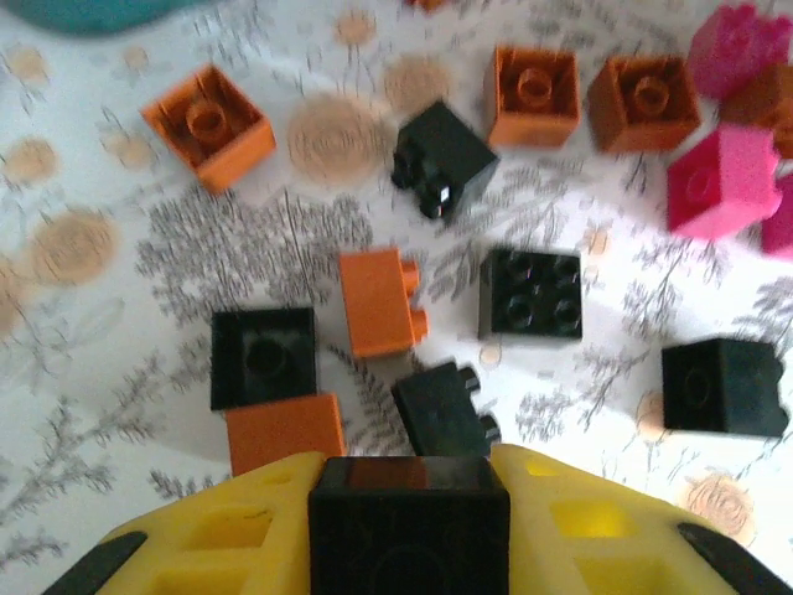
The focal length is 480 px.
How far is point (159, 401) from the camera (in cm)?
16.5
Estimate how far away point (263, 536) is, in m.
0.06
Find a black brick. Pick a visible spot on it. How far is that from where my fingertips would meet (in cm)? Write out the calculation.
Where the fingertips would meet: at (410, 474), depth ~ 9.4 cm
Black brick: at (409, 546), depth ~ 7.0 cm
Ahead = object depth - fingertip depth = 7.0 - 9.4 = -2.4 cm
Right of the fingertips ~ -0.1 cm
Down from the fingertips ~ 0.2 cm
Distance = sqrt(ahead**2 + right**2 + down**2) = sqrt((-2.4)**2 + (-0.1)**2 + 0.2**2) = 2.4 cm
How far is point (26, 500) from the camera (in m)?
0.15
